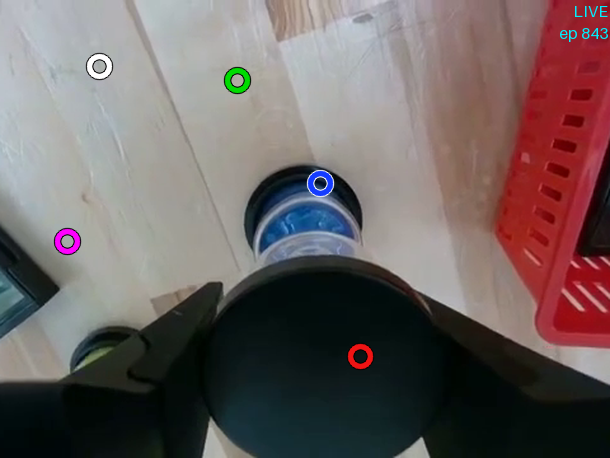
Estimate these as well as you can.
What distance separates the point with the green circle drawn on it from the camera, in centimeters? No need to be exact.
15 cm

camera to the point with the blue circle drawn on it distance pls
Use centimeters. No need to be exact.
16 cm

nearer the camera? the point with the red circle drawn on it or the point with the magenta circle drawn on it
The point with the red circle drawn on it

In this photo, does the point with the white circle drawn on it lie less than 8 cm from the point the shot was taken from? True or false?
False

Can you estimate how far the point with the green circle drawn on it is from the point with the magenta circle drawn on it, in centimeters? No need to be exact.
10 cm

